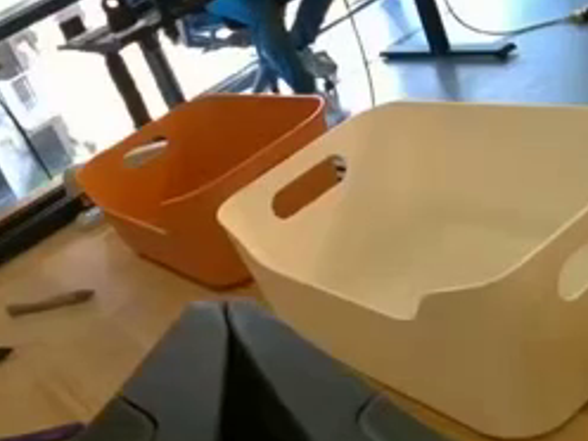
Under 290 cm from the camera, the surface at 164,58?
no
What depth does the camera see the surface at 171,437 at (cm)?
6.6
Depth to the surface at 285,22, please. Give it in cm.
298.9
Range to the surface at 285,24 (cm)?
298.8
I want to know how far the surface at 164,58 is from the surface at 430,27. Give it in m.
1.264
